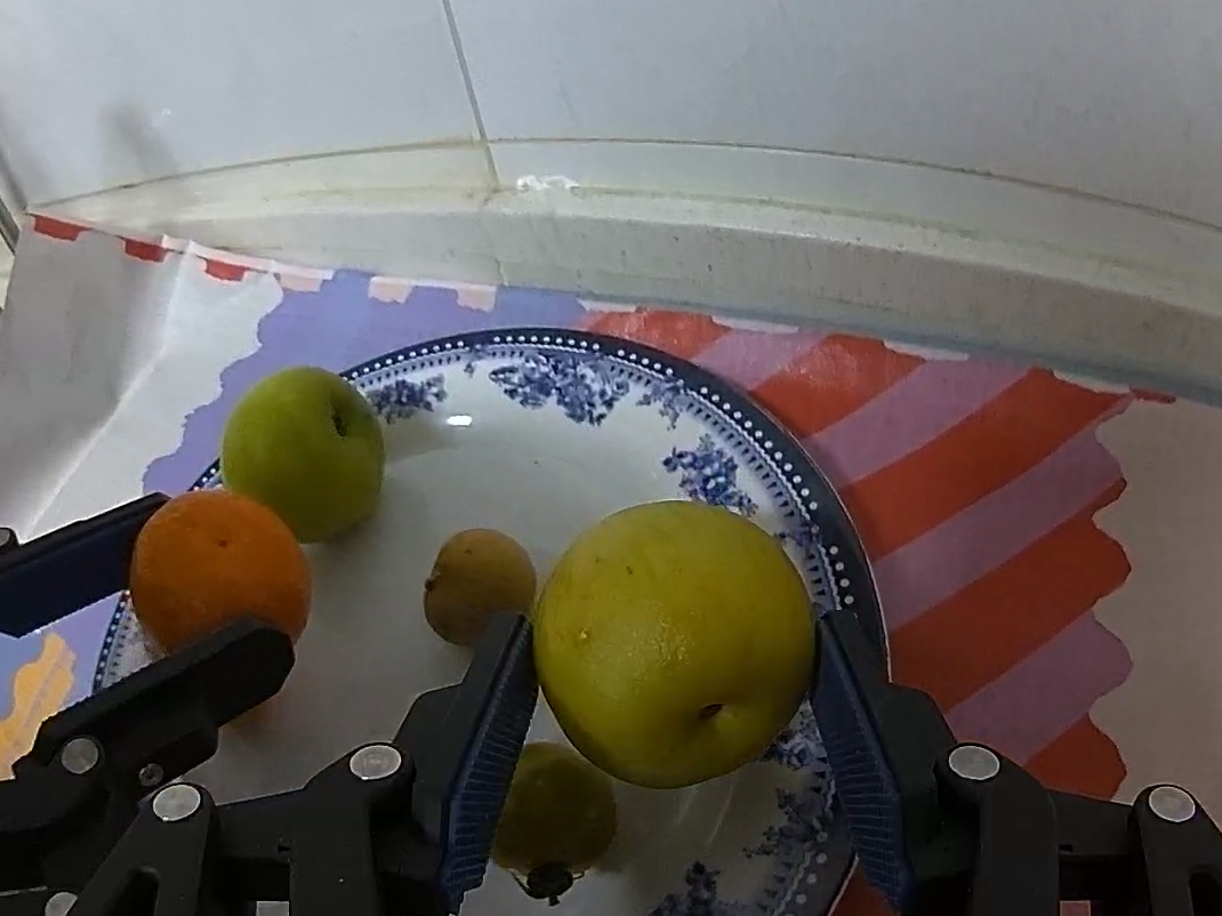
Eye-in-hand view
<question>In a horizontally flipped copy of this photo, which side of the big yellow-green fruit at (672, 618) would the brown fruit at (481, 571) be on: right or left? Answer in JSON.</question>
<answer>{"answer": "right"}</answer>
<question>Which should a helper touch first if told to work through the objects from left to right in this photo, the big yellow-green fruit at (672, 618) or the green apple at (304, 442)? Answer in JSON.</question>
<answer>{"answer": "the green apple"}</answer>
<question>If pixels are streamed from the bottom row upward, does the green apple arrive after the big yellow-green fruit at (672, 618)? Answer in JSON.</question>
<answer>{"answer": "yes"}</answer>
